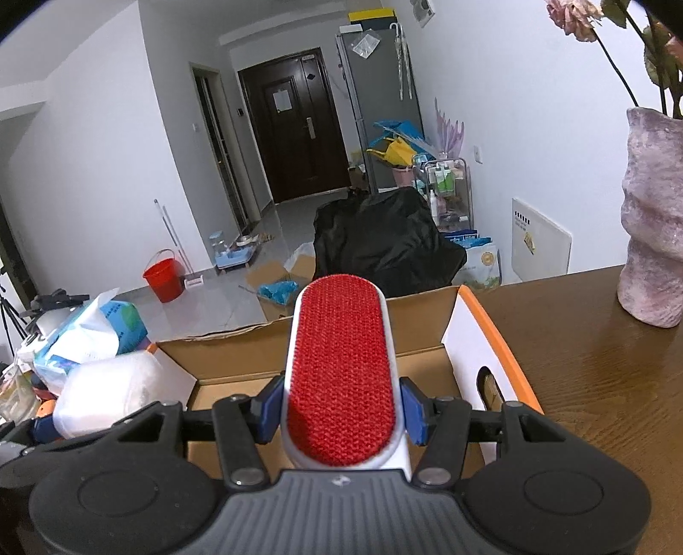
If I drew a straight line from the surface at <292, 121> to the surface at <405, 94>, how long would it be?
6.9 feet
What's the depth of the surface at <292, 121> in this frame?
12.2 feet
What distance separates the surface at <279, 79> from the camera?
11.1 feet
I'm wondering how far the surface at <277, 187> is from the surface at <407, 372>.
14.6 feet
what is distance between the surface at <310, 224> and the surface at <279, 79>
7.4 feet
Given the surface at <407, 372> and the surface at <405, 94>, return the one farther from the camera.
the surface at <405, 94>
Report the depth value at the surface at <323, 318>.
0.5 feet
